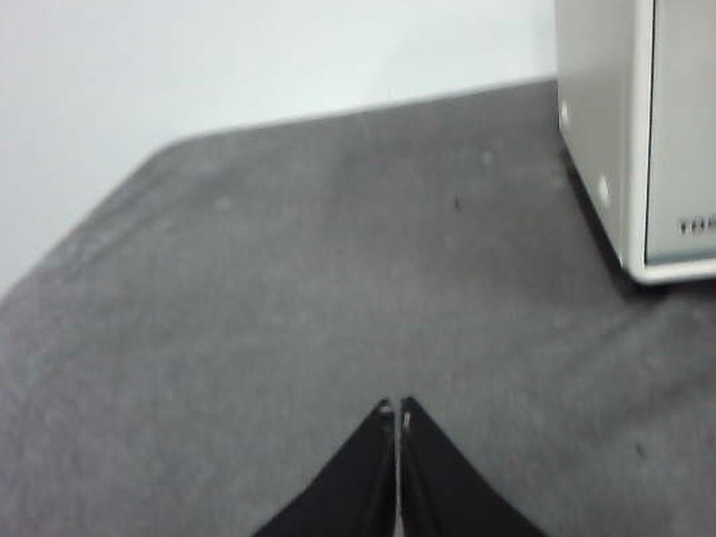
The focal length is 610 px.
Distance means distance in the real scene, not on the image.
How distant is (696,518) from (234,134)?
2.045 ft

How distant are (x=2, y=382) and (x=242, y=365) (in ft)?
0.519

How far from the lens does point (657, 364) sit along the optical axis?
0.912 feet

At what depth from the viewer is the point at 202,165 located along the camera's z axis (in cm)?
65.3

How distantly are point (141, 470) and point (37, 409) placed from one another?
0.324 feet

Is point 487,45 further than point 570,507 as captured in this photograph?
Yes

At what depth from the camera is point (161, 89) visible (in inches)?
27.90

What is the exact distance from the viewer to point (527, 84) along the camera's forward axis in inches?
25.71

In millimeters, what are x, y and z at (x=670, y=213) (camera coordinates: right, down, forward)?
(143, -25, 273)

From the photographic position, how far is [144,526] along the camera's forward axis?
0.270 meters

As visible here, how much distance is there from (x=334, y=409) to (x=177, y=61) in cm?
52.1

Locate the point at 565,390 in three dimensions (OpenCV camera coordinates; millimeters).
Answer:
(95, 56, 278)

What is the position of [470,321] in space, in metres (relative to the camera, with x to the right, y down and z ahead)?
(0.062, 0.029, 0.337)

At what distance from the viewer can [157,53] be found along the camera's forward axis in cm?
68.7

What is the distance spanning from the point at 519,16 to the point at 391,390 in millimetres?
480

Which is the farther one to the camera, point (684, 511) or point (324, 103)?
point (324, 103)

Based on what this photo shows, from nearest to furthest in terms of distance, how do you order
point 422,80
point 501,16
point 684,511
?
1. point 684,511
2. point 501,16
3. point 422,80

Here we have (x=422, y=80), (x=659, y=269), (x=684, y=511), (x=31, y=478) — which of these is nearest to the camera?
(x=684, y=511)

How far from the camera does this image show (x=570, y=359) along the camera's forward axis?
0.967 feet

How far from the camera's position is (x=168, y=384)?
1.150ft

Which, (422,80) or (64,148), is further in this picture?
(64,148)

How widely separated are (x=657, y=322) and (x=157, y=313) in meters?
0.306

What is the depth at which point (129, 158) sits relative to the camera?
0.757m
